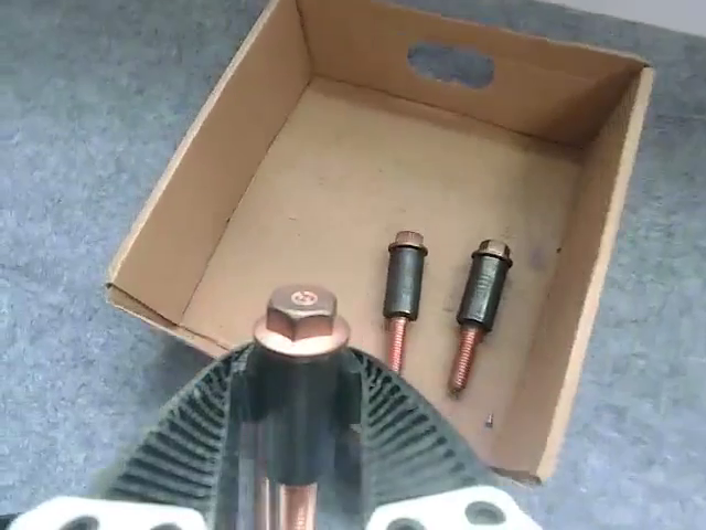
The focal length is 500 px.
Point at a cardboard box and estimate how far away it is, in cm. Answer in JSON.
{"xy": [322, 148], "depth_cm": 31.0}
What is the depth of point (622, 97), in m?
0.246
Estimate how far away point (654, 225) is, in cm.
26.9
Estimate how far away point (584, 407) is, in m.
0.239
